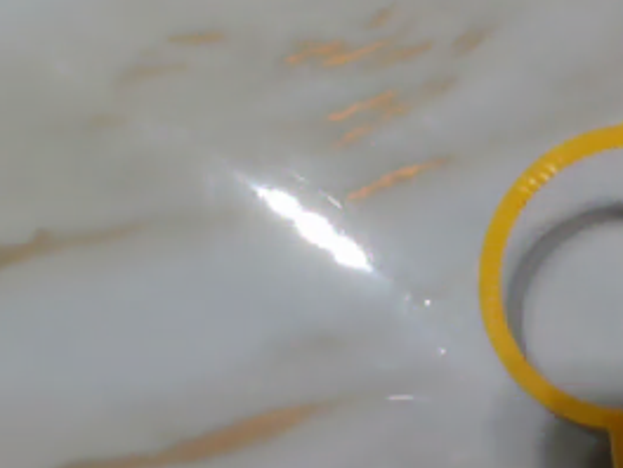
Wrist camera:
distance camera the marbled desk at (50,202)
=> Around 29 centimetres
Give me the range from the camera to pixel (418,263).
=> Around 28 centimetres
For this image, determine the depth of pixel (41,372).
=> Around 29 centimetres
Less than 70 centimetres from the camera: is that where pixel (149,169) is?
=> Yes
Give me the depth of pixel (239,230).
=> Around 28 centimetres
How far is pixel (135,336) from me, looking through this camera?
=> Around 28 centimetres
Checking: how far is pixel (378,265) from my camera right now?
=> Around 28 centimetres
In three-dimensional space, how far apart are the marbled desk at (50,202) and pixel (149,169)?
=> Around 3 centimetres
